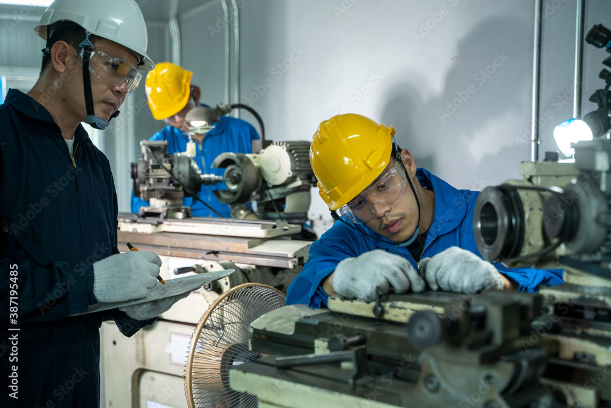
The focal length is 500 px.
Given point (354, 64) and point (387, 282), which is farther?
point (354, 64)

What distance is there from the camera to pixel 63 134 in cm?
143

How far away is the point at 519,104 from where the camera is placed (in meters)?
2.41

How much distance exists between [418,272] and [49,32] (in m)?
1.22

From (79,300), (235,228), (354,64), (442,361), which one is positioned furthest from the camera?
(354,64)

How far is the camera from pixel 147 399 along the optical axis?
228 centimetres

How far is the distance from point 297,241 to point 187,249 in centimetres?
52

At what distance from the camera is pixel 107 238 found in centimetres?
150

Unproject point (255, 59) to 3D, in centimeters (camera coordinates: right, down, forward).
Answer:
(-42, -122, 424)

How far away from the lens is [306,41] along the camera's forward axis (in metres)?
3.75

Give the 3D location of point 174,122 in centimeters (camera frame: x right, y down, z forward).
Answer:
(-90, -55, 344)

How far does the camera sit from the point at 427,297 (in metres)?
0.90

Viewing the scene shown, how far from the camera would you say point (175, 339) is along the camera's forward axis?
7.05 feet

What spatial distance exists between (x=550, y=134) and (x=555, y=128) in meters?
0.24

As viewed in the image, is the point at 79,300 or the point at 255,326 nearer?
the point at 255,326

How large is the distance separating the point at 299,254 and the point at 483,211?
1235 millimetres

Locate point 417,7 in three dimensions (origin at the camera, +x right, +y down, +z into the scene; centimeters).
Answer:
(65, -113, 290)

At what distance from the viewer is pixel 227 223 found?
7.64 ft

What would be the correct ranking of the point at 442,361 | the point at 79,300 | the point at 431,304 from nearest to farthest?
1. the point at 442,361
2. the point at 431,304
3. the point at 79,300

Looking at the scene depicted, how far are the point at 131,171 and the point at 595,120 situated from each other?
2204 millimetres

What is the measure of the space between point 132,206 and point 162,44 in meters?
2.34

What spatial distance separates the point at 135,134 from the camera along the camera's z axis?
5.06 meters

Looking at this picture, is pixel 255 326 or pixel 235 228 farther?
pixel 235 228
